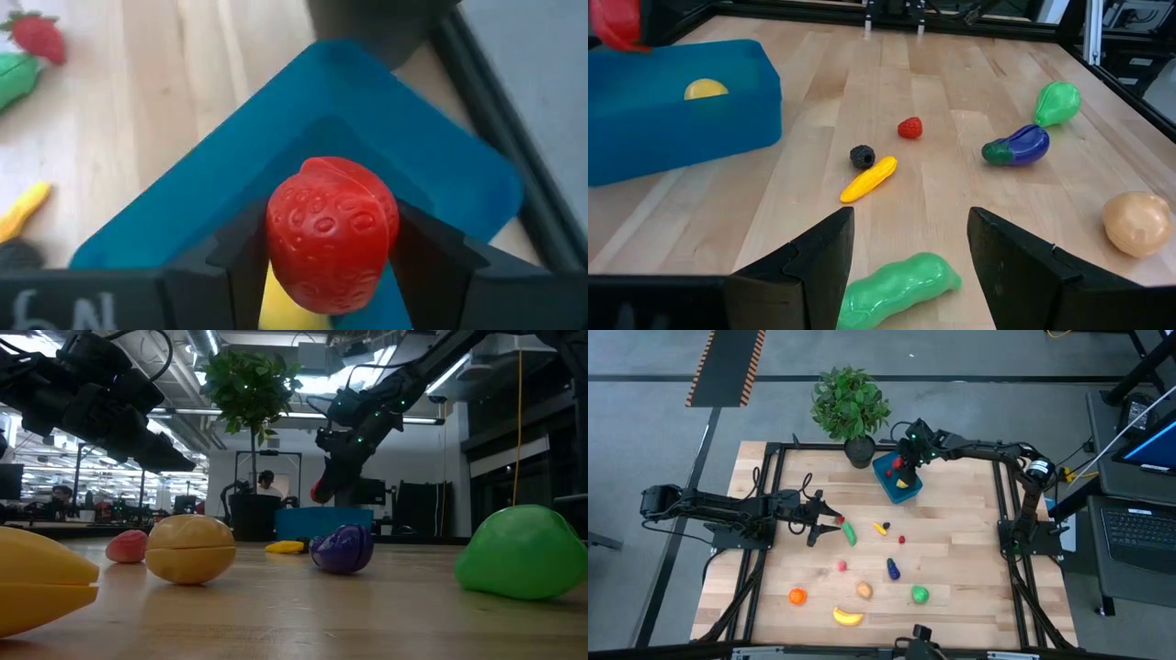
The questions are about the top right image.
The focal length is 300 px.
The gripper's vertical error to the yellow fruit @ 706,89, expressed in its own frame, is 2.8 cm up.
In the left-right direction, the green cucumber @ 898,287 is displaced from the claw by 0.2 cm to the left.
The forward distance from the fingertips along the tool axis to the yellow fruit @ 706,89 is 21.2 cm.
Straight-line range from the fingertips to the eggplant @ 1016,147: 21.9 cm.
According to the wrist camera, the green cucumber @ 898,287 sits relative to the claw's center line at 7.1 cm down.
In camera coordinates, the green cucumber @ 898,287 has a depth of 17.5 cm.
